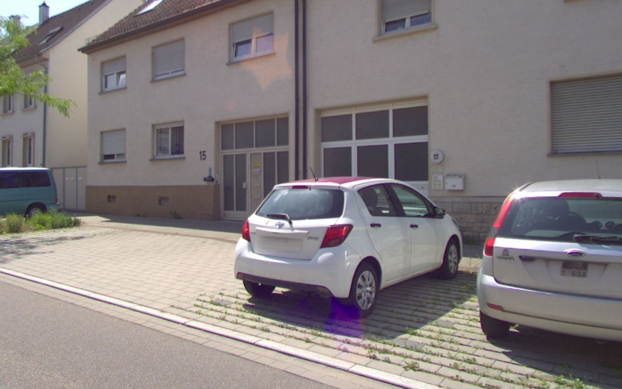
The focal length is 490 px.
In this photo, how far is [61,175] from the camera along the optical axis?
70.0ft

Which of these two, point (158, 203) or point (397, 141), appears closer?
point (397, 141)

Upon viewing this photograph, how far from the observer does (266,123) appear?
14.7 metres

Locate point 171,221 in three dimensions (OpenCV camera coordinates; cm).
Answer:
(-480, 92, 1631)

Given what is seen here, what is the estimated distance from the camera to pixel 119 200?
18.4 meters

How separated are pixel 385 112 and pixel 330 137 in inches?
69.9

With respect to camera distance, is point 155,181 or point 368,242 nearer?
point 368,242

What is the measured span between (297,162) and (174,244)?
4.37m

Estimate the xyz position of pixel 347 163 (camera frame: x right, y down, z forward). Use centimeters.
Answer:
(97, -82, 1351)

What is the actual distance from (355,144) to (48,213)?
10811 mm

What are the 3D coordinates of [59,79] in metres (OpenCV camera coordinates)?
(-12.27, -5.47, 22.18)

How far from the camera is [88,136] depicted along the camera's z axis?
19.7 m

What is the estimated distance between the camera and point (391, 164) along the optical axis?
41.4 feet

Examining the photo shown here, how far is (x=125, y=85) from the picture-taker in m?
18.3

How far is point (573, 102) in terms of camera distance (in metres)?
10.4

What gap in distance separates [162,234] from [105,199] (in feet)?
24.8

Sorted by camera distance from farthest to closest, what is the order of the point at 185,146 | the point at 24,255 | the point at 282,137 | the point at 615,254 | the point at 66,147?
the point at 66,147 → the point at 185,146 → the point at 282,137 → the point at 24,255 → the point at 615,254

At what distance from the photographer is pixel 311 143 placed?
13.5 m

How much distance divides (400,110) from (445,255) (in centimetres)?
607

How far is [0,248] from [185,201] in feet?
21.0

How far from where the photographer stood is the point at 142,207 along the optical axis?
17630mm

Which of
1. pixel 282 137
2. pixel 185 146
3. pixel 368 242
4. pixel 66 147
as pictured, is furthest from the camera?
pixel 66 147

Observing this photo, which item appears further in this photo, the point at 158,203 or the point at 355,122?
the point at 158,203
